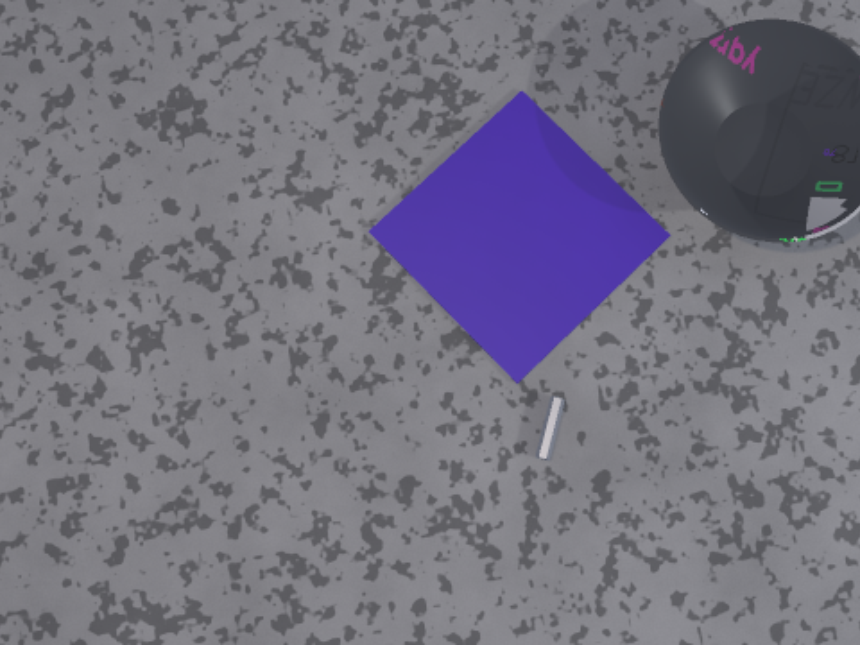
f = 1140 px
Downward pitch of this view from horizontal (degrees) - 78 degrees
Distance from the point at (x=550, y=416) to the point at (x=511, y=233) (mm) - 93 mm
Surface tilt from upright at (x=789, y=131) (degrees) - 90 degrees
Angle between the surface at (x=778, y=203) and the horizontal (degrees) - 41 degrees
